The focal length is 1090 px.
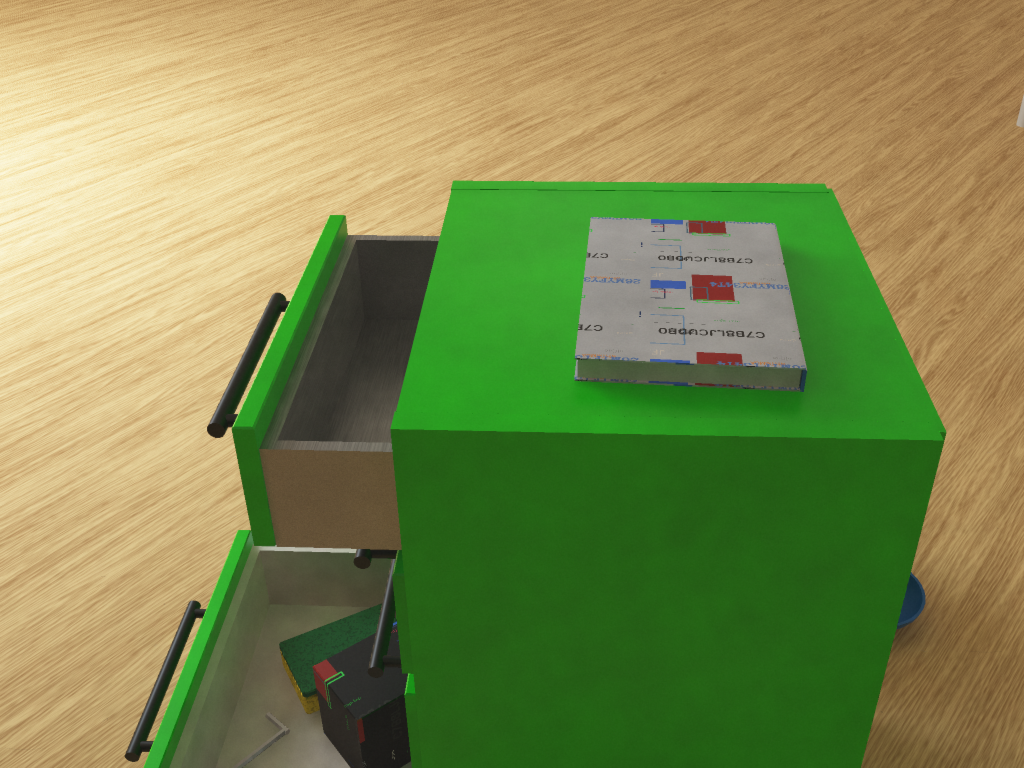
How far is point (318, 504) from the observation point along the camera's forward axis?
1.949 ft

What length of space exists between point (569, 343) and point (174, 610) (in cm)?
72.7

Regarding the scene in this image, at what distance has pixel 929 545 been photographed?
1.220 m

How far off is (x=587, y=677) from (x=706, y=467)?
164 mm

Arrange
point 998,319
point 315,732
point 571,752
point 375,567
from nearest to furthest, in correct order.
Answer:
1. point 571,752
2. point 315,732
3. point 375,567
4. point 998,319

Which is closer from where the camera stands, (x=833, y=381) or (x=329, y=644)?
(x=833, y=381)

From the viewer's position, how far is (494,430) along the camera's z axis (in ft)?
1.740

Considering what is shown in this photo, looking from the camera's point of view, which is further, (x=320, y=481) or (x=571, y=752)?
(x=571, y=752)

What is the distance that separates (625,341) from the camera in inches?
22.51

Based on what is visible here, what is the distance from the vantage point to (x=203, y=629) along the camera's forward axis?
0.858 metres

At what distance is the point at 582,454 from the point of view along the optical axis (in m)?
0.535

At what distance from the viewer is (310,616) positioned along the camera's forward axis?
98.0cm

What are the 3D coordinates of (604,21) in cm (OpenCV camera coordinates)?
(25.7, -100.7, 301.4)

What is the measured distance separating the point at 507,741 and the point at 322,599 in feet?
1.211

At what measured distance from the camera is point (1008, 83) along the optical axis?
8.298 ft

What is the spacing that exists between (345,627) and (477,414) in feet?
1.484

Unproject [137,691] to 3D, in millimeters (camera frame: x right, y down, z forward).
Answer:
(-366, 301, 1062)
